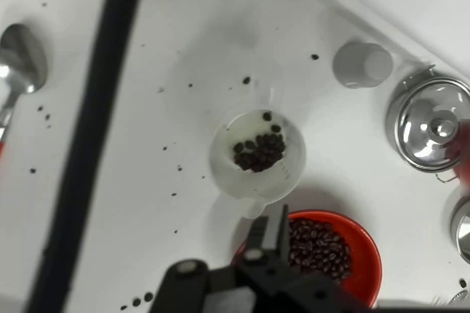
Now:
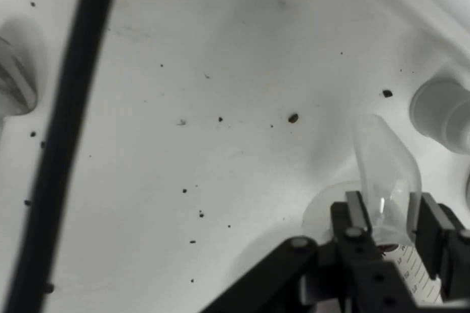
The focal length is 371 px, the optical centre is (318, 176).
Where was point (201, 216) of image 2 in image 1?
[179, 170]
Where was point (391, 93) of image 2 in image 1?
[317, 56]
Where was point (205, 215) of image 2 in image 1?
[182, 169]
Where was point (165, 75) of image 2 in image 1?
[145, 53]
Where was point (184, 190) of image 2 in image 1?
[165, 148]
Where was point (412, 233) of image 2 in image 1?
moved
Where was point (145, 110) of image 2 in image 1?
[131, 82]
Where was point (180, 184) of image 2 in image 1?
[161, 142]
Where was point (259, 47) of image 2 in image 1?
[215, 27]
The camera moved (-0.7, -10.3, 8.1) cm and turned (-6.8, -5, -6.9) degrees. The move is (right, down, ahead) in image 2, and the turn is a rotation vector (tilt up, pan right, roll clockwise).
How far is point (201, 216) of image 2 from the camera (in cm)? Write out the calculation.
Match in image 1: (179, 170)
Lens distortion: small
Without the rotation = (179, 170) rotated by (6.8, 5, 6.9) degrees = (218, 112)
Shift in y = 112 - 216 = -104 px
Pixels from centre = 112 - 176 = -64 px
Depth = (focal length * move down - pixels from centre * move ahead) / shift = (371 * (-10.3) - (-64) * 8.1) / (-104) = (-3821.3 - (-518.4)) / (-104) = -3302.9 / (-104) = 31.8 cm
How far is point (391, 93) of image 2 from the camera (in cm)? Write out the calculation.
Match in image 1: (317, 56)
Lens distortion: small
Without the rotation = (317, 56) rotated by (6.8, 5, 6.9) degrees = (368, 7)
Shift in y = 7 - 93 = -86 px
Pixels from centre = 7 - 176 = -169 px
Depth = (focal length * move down - pixels from centre * move ahead) / shift = (371 * (-10.3) - (-169) * 8.1) / (-86) = (-3821.3 - (-1368.9)) / (-86) = -2452.4 / (-86) = 28.5 cm
